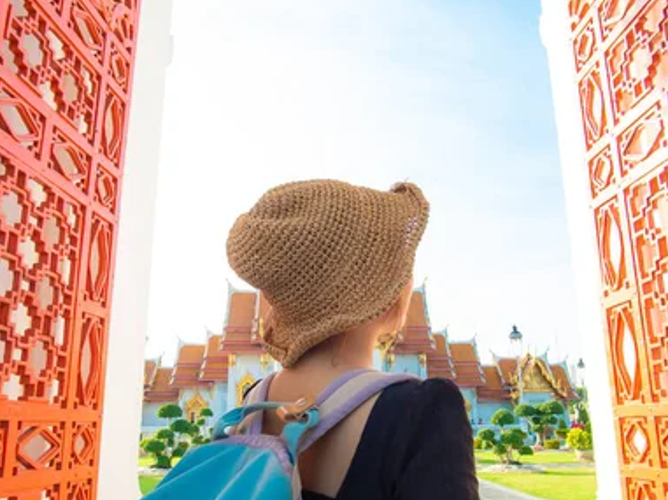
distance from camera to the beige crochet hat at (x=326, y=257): 91.1 centimetres
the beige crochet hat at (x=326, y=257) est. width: 25.0 centimetres
